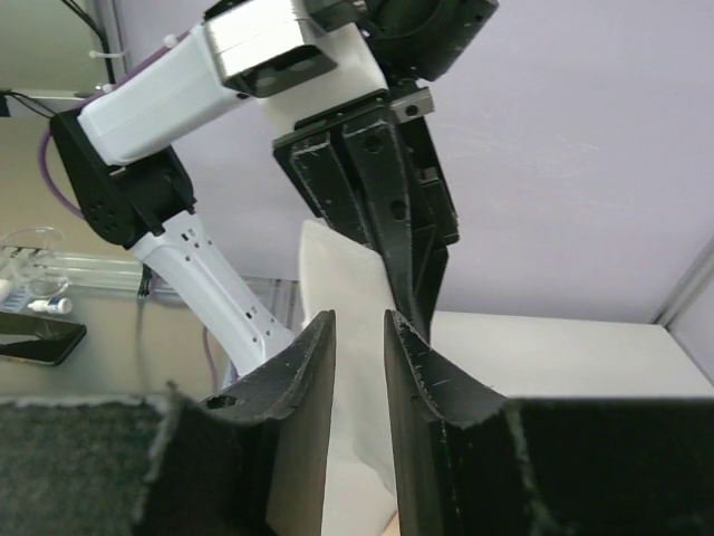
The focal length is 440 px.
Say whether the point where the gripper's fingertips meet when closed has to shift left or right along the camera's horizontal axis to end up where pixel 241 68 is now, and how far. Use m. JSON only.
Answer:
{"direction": "left", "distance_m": 0.045}

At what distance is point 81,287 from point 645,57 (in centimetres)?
94.0

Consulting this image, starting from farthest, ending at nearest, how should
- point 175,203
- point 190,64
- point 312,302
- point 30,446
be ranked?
1. point 175,203
2. point 190,64
3. point 312,302
4. point 30,446

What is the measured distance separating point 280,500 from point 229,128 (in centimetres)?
66.0

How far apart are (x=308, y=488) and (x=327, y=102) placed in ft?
0.560

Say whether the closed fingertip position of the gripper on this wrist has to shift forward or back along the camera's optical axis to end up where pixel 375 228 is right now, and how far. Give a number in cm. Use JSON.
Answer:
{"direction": "forward", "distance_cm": 6.1}

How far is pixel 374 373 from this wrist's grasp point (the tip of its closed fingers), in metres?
0.051

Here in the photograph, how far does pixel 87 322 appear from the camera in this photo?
26.62 inches

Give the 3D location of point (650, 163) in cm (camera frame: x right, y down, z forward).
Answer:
(47.1, -17.4, 70.4)

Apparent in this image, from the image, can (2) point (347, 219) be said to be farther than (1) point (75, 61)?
No

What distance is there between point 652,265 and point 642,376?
8.65 inches

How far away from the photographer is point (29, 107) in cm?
57.1

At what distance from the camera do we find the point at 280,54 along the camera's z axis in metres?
0.162

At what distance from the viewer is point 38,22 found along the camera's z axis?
529 millimetres

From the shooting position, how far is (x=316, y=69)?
0.609 feet

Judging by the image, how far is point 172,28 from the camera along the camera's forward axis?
555mm

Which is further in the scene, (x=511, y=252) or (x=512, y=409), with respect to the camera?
(x=511, y=252)

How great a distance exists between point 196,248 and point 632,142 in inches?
26.15

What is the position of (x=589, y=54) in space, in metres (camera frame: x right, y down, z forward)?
(0.317, -0.302, 0.602)

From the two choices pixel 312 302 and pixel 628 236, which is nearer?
pixel 312 302

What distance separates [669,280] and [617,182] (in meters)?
0.280

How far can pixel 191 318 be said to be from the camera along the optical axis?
71.6cm

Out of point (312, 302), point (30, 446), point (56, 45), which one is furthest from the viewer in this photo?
point (56, 45)

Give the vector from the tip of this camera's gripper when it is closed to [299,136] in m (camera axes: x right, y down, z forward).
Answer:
(-0.028, -0.080, 0.055)

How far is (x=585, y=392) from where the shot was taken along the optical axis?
71.1 cm

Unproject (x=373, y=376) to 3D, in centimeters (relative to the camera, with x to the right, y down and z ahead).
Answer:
(0.5, 4.6, 19.1)

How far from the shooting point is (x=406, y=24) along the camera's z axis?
0.237 meters
